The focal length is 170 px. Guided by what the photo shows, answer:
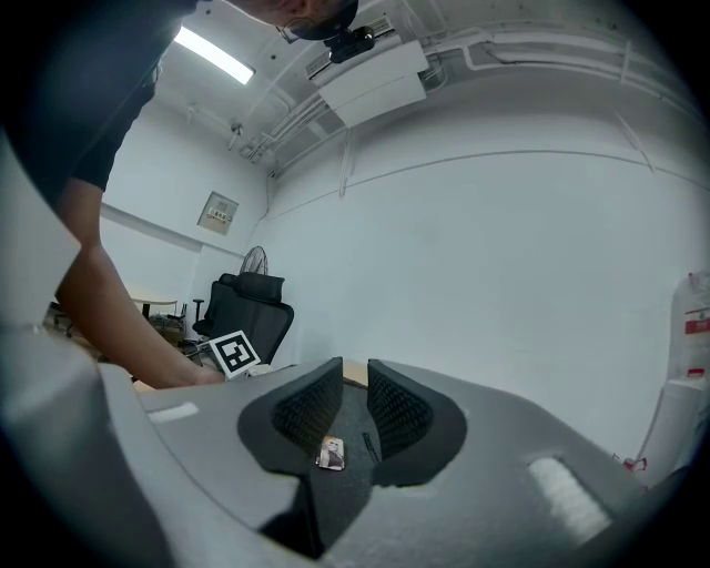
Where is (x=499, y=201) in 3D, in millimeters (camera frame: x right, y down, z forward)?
(743, -389, 659)

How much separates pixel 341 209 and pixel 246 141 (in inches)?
79.14

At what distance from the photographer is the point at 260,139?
1.722 metres

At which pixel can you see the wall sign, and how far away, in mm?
(219, 210), 1857 mm

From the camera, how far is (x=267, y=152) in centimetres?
194.4

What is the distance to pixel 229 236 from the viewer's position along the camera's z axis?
6.625 ft

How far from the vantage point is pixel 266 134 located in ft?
5.373

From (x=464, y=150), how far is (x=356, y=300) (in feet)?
3.958

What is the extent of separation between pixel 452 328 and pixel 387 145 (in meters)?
1.480

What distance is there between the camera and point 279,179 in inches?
94.56

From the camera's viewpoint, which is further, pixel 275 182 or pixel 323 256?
pixel 275 182

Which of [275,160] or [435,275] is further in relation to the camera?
[275,160]

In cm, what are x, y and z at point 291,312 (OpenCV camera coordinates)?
(-34.8, 19.2, 86.4)

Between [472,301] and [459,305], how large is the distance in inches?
2.37

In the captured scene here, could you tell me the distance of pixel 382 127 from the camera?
1335 millimetres

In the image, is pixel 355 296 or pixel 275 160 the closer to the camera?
pixel 355 296

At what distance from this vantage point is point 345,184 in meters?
1.377

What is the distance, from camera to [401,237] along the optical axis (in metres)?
0.963
